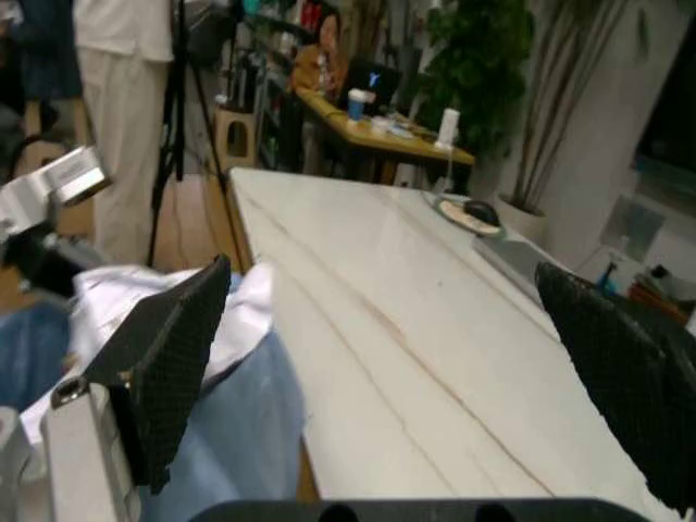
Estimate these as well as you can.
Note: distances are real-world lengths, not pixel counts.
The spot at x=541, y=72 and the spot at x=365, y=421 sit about 2.68 m from each other.
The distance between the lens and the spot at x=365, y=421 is 0.38 m.
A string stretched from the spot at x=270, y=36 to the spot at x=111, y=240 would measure 2.78 m.
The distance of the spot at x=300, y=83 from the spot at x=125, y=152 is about 1.64 m.
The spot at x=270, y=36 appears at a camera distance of 3.57 m.
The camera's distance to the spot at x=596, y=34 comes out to 2.21 m.
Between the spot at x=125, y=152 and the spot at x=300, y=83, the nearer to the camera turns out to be the spot at x=125, y=152.
